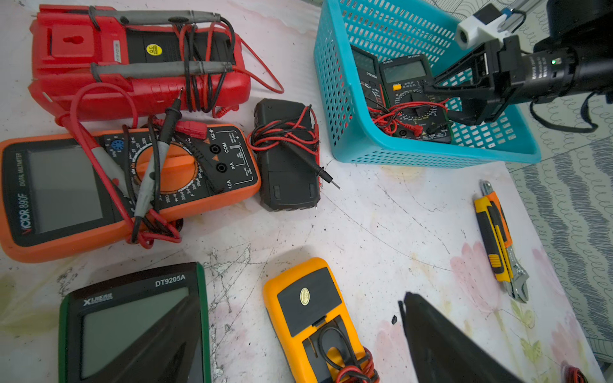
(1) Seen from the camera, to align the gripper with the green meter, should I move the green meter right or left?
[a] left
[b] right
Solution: [b] right
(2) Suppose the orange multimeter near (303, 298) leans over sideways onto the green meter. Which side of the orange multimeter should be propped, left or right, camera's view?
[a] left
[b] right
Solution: [a] left
